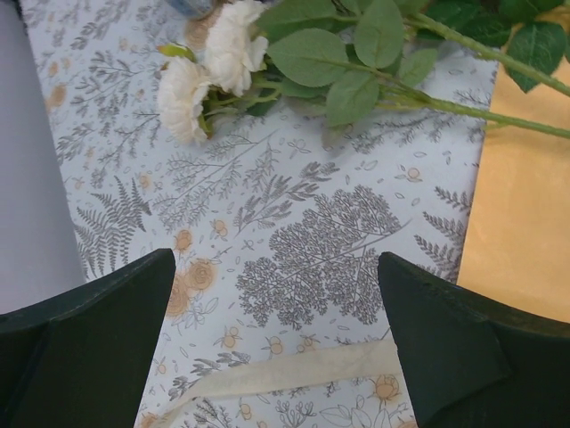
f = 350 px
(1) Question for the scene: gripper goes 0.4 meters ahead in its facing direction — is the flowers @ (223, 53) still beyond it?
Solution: No
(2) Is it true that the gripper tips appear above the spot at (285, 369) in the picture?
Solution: Yes.
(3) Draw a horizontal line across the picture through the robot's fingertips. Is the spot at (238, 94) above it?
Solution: Yes.
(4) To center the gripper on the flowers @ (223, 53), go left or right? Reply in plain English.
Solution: Relative to the gripper, the flowers @ (223, 53) are on the left.
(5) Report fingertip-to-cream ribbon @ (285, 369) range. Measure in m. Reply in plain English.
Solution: Right now, the cream ribbon @ (285, 369) is 0.18 meters from the gripper tips.
